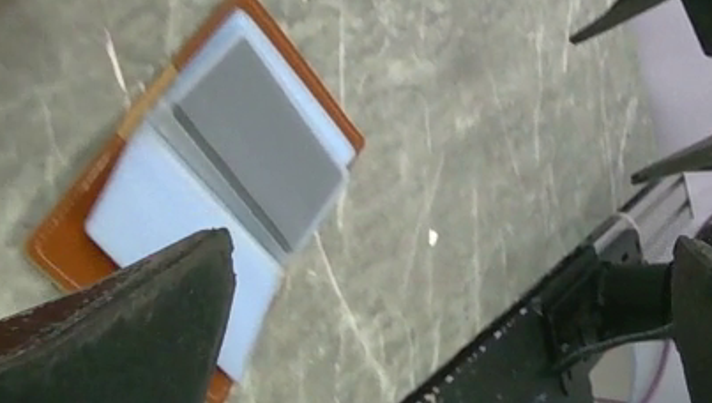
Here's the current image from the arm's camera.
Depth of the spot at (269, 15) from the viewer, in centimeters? 38.0
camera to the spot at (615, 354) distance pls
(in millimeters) 632
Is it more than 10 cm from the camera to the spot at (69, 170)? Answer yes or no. Yes.
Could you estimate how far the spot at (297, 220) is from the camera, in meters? 0.364
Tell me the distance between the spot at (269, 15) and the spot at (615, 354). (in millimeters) 427
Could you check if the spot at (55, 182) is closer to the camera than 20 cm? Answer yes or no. No.
